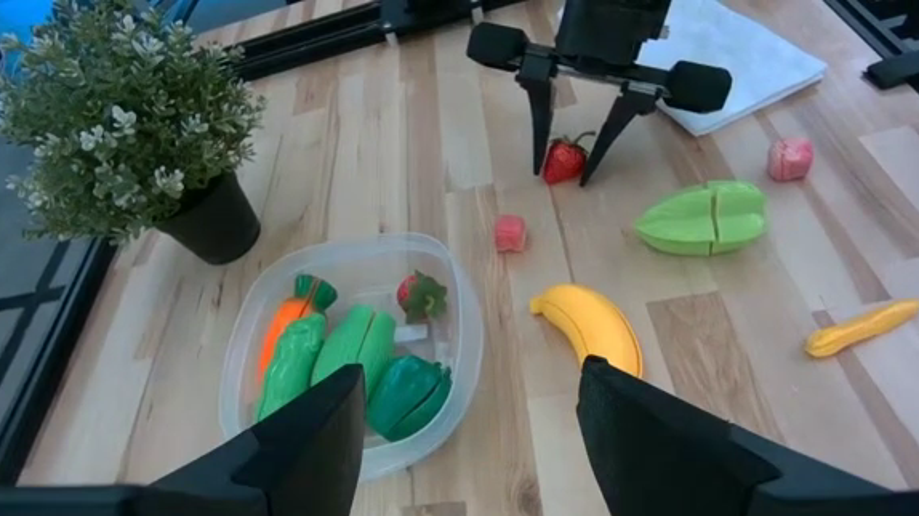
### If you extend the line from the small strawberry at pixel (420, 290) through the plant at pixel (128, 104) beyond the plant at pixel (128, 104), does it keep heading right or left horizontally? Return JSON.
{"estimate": "left"}

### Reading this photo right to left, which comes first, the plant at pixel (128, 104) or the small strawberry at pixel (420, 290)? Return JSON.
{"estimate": "the small strawberry"}

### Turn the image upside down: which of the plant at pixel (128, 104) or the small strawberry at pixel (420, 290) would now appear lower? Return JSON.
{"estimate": "the plant"}

